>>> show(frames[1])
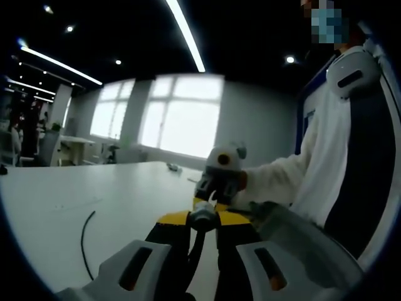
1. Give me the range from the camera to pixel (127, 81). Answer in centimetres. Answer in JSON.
{"answer_cm": 285}
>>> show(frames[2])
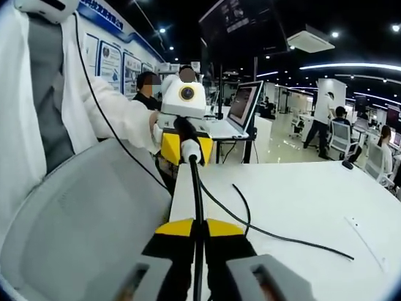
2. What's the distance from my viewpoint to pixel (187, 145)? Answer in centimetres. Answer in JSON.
{"answer_cm": 18}
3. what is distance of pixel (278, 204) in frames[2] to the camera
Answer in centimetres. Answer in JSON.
{"answer_cm": 43}
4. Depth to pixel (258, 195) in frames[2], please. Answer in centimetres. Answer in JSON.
{"answer_cm": 48}
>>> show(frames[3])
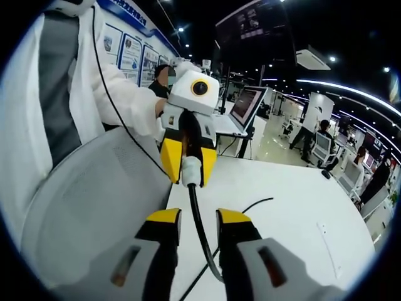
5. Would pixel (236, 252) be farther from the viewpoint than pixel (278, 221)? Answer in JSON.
{"answer": false}
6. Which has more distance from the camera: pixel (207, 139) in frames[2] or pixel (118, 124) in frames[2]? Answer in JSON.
{"answer": "pixel (118, 124) in frames[2]"}
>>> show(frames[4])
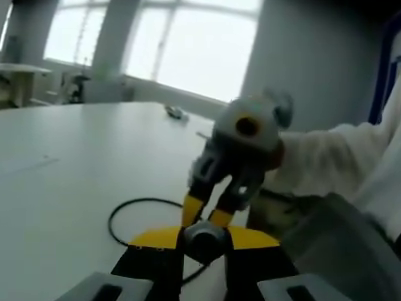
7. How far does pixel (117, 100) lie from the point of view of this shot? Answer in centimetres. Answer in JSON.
{"answer_cm": 166}
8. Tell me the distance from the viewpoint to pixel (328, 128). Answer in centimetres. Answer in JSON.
{"answer_cm": 209}
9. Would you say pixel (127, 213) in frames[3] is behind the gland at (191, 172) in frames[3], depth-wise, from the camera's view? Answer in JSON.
{"answer": true}
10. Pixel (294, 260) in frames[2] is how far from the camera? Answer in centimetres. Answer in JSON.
{"answer_cm": 23}
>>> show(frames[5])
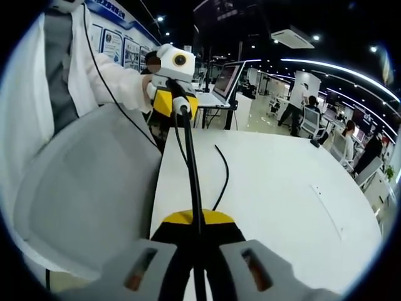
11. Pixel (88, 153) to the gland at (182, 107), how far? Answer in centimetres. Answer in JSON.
{"answer_cm": 20}
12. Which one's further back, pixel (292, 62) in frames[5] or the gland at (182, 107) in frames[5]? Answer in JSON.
{"answer": "pixel (292, 62) in frames[5]"}
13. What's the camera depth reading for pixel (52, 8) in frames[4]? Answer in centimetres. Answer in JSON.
{"answer_cm": 276}
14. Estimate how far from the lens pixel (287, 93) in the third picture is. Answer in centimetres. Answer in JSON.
{"answer_cm": 430}
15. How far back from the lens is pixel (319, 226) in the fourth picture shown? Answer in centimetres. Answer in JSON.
{"answer_cm": 26}
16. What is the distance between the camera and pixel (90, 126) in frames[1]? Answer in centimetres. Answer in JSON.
{"answer_cm": 307}
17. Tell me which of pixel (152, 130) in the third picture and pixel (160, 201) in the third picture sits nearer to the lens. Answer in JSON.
{"answer": "pixel (152, 130) in the third picture"}
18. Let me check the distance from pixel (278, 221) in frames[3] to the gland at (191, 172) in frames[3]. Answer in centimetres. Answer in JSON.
{"answer_cm": 40}
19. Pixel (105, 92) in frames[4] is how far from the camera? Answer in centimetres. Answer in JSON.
{"answer_cm": 152}
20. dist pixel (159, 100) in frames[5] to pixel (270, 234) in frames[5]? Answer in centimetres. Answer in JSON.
{"answer_cm": 36}
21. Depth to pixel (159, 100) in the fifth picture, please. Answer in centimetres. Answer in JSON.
{"answer_cm": 17}
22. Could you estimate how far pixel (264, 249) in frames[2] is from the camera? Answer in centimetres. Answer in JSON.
{"answer_cm": 28}
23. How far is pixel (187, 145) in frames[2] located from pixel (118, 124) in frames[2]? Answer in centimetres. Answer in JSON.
{"answer_cm": 22}
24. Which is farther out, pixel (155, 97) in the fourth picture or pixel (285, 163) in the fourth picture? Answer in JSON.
{"answer": "pixel (155, 97) in the fourth picture"}
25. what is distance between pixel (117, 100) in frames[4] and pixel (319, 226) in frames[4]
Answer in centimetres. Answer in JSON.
{"answer_cm": 174}
